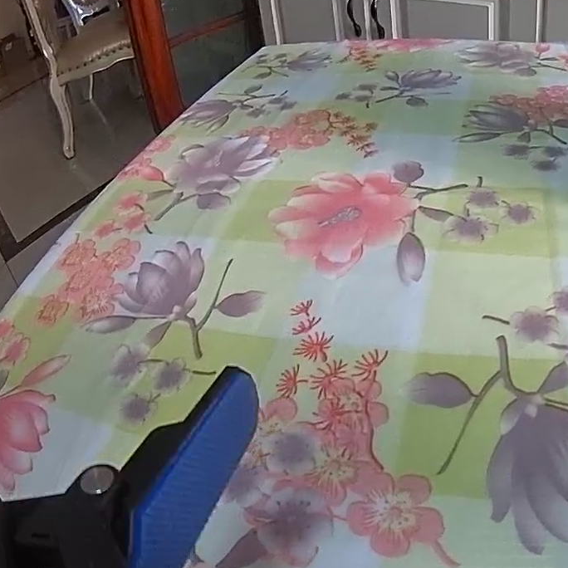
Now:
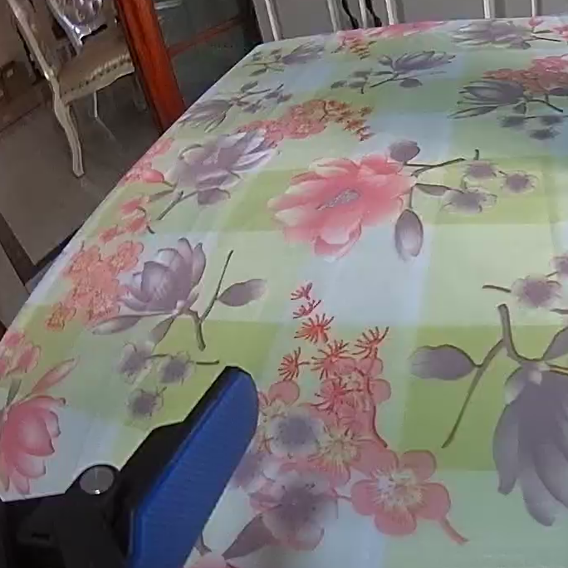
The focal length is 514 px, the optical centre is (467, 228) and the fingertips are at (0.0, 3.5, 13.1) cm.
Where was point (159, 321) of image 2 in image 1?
[155, 325]
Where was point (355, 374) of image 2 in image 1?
[353, 396]
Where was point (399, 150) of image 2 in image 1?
[403, 171]
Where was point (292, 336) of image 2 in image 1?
[291, 353]
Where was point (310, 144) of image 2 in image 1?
[314, 155]
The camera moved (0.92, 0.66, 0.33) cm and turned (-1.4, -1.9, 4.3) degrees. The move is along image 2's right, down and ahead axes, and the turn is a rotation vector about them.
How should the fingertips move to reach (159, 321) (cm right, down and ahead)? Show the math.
In image 1: (155, 325)
Lens distortion: large, but it has little effect on this depth
Corrected for the turn = (155, 325) rotated by (1.4, 1.9, -4.3) degrees = (187, 332)
Shift in x = 187 - 159 = 28 px
Pixels from centre = 187 - 467 = -280 px
Depth = (focal length * move right - pixels from centre * move ahead) / shift = (514 * 0.92 - (-280) * 0.33) / 28 = (472.88 - (-92.4)) / 28 = 565.28 / 28 = 20.2 cm
Right of the camera: about -14.1 cm
Down from the camera: about 4.3 cm
Offset = (right, down, depth) - fingertips = (-14.1, 4.3, 20.2) - (0.0, 3.5, 13.1) = (-14.1, 0.8, 7.1) cm
Is that point where the fingertips would close? no
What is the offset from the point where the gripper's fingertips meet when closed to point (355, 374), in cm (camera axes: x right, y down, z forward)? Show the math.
In image 1: (353, 396)
Lens distortion: small
Corrected for the turn = (353, 396) rotated by (1.4, 1.9, -4.3) degrees = (384, 389)
Shift in x = 384 - 355 = 29 px
Pixels from centre = 384 - 467 = -83 px
Depth = (focal length * move right - pixels from centre * move ahead) / shift = (514 * 0.92 - (-83) * 0.33) / 29 = (472.88 - (-27.39)) / 29 = 500.27 / 29 = 17.3 cm
Right of the camera: about -4.0 cm
Down from the camera: about 5.1 cm
Offset = (right, down, depth) - fingertips = (-4.0, 5.1, 17.3) - (0.0, 3.5, 13.1) = (-4.0, 1.6, 4.2) cm
Is that point where the fingertips would close? no
